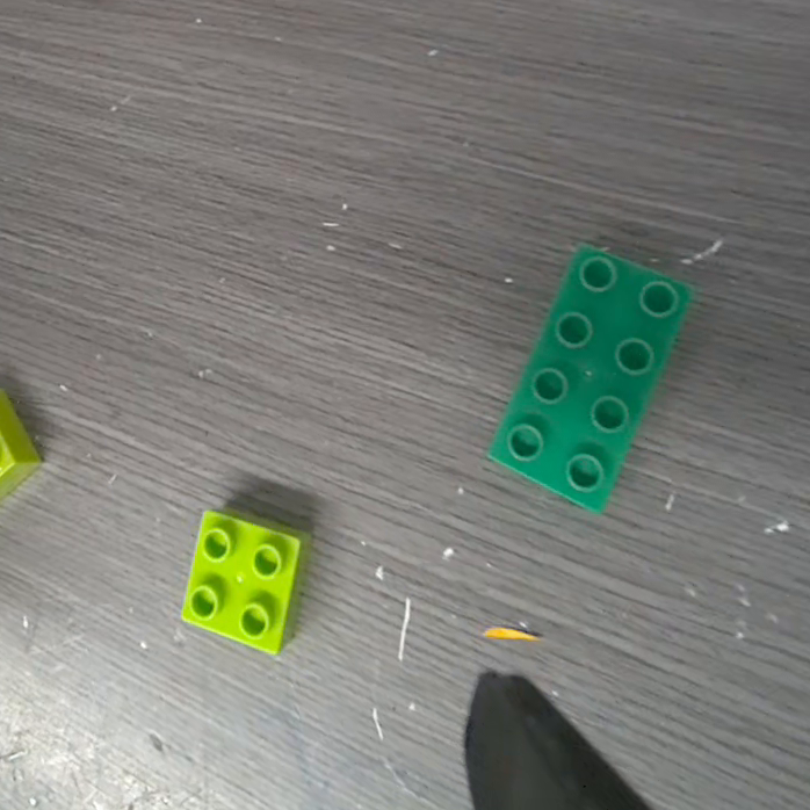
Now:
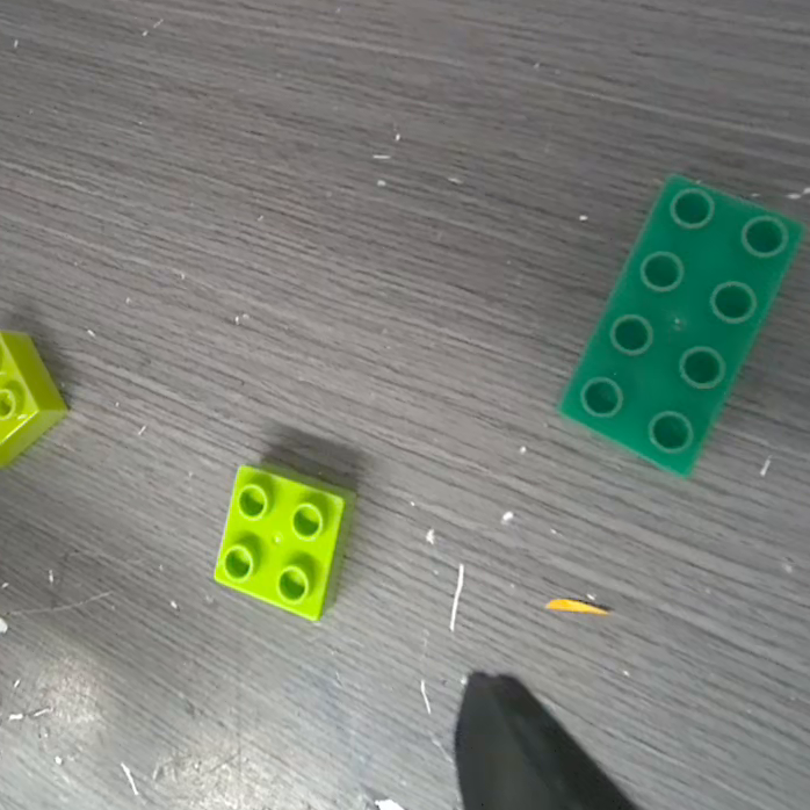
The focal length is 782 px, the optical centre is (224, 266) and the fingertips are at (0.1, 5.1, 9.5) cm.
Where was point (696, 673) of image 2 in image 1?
[616, 691]
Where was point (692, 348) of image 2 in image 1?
[601, 398]
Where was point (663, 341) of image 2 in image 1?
[576, 392]
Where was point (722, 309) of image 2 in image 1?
[625, 362]
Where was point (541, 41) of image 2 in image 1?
[469, 122]
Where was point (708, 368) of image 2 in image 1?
[615, 415]
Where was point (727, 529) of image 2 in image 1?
[638, 559]
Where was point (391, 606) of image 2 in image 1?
[345, 639]
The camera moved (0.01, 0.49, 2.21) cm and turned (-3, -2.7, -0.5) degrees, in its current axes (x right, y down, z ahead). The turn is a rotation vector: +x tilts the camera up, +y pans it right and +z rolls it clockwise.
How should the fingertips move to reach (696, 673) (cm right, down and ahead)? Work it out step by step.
In image 1: (616, 691)
Lens distortion: small
With the camera's turn undone = (616, 691) rotated by (3, 2.7, 0.5) degrees = (648, 653)
Disparity in x = 648 - 696 = -48 px
Pixels from centre = 648 - 224 = 424 px
Depth = (focal length · move right - pixels from centre · move ahead) / disparity = (782 · 0.01 - 424 · 2.21) / (-48) = (7.82 - 937.04) / (-48) = -929.22 / (-48) = 19.4 cm
Right of the camera ≈ 11.8 cm
Down from the camera ≈ 9.4 cm
From the fingertips = (right, down, depth) - fingertips = (11.8, 9.4, 19.4) - (0.1, 5.1, 9.5) = (11.7, 4.3, 9.9) cm
Between the fingers? no
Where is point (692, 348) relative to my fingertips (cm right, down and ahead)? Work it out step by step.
In image 1: (601, 398)
Lens distortion: small
With the camera's turn undone = (601, 398) rotated by (3, 2.7, 0.5) degrees = (643, 362)
Disparity in x = 643 - 692 = -49 px
Pixels from centre = 643 - 224 = 419 px
Depth = (focal length · move right - pixels from centre · move ahead) / disparity = (782 · 0.01 - 419 · 2.21) / (-49) = (7.82 - 925.99) / (-49) = -918.17 / (-49) = 18.7 cm
Right of the camera ≈ 11.2 cm
Down from the camera ≈ 1.8 cm
From the fingertips = (right, down, depth) - fingertips = (11.2, 1.8, 18.7) - (0.1, 5.1, 9.5) = (11.1, -3.3, 9.2) cm
Between the fingers? no
